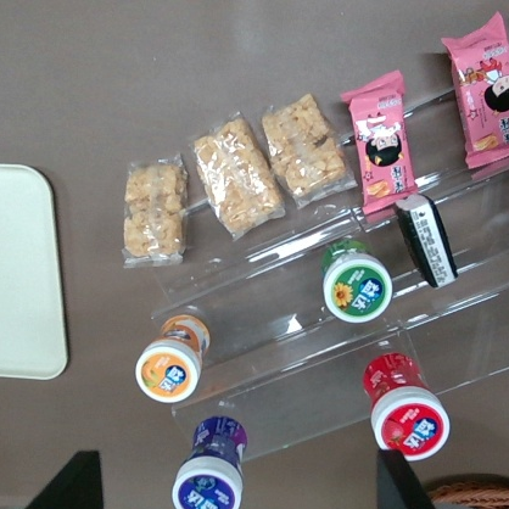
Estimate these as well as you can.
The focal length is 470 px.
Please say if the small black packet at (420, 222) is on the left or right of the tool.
right
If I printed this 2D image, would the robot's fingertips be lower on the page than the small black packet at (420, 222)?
yes
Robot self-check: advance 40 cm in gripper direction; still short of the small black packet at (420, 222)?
no
